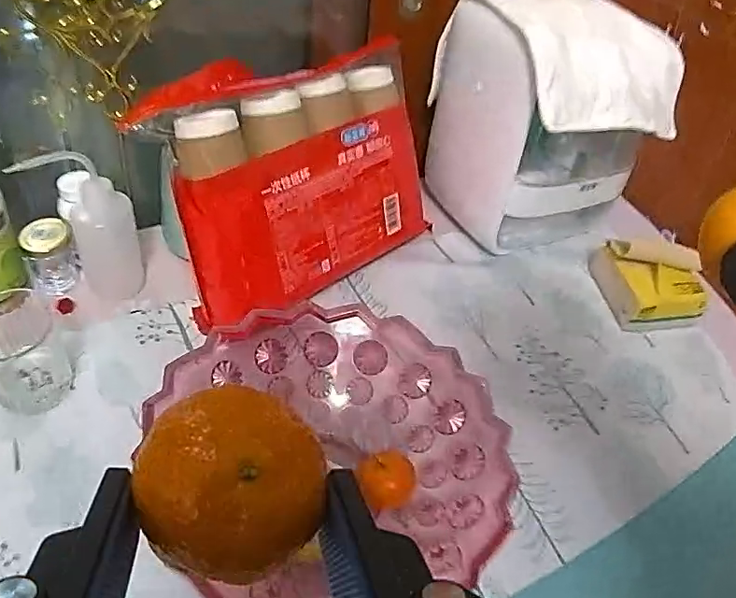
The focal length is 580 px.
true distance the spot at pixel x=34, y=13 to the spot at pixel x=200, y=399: 52.2 centimeters
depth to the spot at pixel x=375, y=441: 47.5 centimeters
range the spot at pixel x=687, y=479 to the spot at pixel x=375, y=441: 33.7 centimeters
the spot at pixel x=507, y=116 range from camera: 55.5 centimeters
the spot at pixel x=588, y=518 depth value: 46.1 centimeters
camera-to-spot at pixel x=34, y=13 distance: 43.5 centimeters
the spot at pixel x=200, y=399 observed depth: 10.7 centimeters
